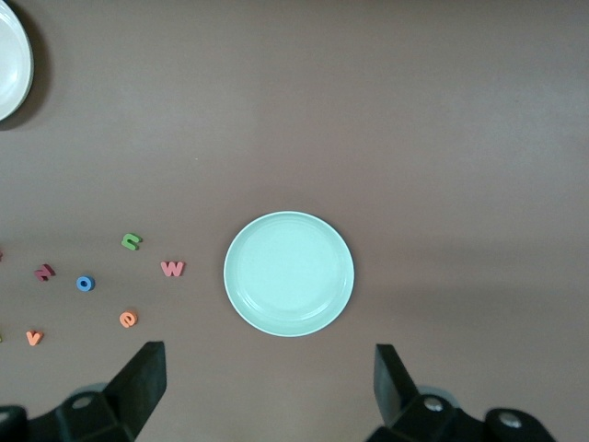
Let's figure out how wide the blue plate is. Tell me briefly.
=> Roughly 19.7 centimeters.
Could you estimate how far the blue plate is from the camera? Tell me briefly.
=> The camera is 55.7 centimeters from the blue plate.
